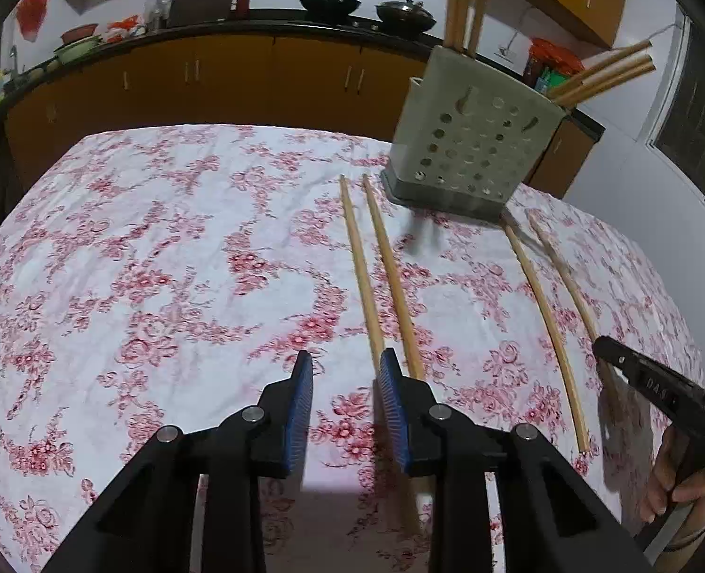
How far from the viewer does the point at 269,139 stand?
280mm

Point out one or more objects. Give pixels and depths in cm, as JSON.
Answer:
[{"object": "pink floral cloth", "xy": [159, 261], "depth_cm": 15.4}, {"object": "grey perforated utensil holder", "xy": [469, 144], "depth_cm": 20.1}]

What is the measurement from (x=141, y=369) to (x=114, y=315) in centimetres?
4.0

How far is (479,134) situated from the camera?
0.194 m

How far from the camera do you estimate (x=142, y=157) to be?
22.3 centimetres

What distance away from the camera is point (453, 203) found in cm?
25.2

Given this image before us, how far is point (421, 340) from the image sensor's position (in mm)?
162

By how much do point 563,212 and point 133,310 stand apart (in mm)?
542

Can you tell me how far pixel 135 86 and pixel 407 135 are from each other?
60.43 inches

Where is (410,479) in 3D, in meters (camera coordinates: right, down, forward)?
(0.027, 0.089, 0.111)

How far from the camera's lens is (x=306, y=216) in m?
0.208

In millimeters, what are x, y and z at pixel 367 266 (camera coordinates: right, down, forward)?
(10, -13, 189)

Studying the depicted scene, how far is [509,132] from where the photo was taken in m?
0.189

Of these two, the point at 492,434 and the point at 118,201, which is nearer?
the point at 492,434

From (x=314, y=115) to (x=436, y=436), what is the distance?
4.580 feet

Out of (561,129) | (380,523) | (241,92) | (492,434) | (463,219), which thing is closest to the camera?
(492,434)

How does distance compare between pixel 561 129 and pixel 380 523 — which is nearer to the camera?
pixel 380 523

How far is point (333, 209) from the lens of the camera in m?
0.221
